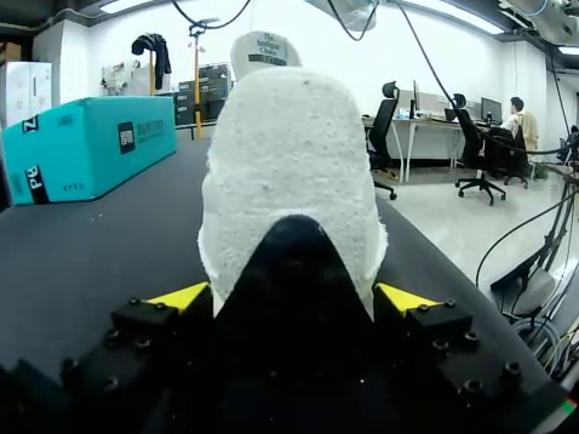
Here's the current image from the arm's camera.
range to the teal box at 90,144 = 0.9 ft.
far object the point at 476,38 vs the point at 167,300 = The point at 476,38.
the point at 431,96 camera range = 9.3 ft.
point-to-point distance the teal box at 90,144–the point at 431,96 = 12.3 ft.
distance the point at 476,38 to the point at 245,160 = 15.0 ft.
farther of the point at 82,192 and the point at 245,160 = The point at 82,192.
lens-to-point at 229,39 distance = 8.0 ft.
